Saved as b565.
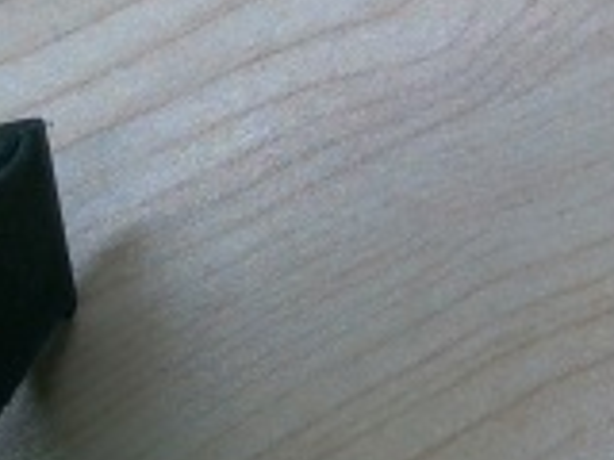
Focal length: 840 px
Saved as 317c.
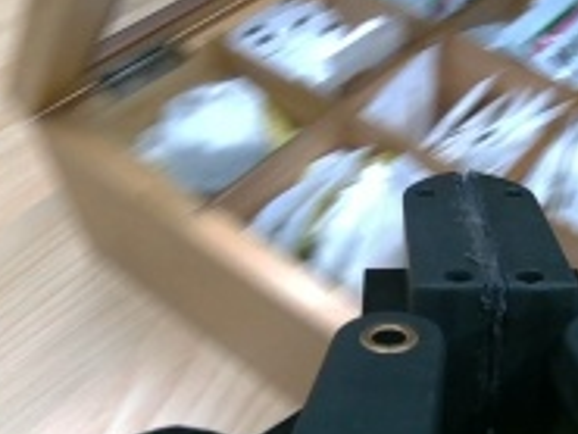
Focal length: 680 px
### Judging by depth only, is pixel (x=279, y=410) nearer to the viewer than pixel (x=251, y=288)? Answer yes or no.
No.

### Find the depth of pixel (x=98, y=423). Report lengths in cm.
26.0 cm.

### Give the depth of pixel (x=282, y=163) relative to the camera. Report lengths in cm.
24.6 cm.

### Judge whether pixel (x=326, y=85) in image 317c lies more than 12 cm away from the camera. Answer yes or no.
Yes.

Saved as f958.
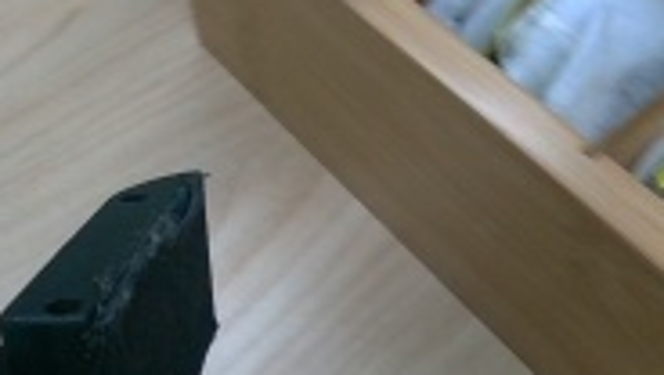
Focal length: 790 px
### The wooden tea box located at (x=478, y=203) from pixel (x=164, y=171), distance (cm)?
10.9 cm.

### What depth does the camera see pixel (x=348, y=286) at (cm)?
21.8 cm.

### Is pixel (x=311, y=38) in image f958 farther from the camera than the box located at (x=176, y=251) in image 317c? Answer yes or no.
No.

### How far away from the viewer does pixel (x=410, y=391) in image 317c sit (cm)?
6.5 cm.

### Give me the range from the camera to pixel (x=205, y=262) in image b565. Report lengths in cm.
9.9 cm.

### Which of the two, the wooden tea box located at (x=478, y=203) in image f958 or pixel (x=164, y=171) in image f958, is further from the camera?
Pixel (x=164, y=171) in image f958.

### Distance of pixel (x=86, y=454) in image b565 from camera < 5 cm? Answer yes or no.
No.

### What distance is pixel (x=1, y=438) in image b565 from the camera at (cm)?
9.5 cm.

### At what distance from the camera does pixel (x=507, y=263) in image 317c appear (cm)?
8.5 cm.

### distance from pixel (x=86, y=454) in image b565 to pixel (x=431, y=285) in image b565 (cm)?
4.1 cm.

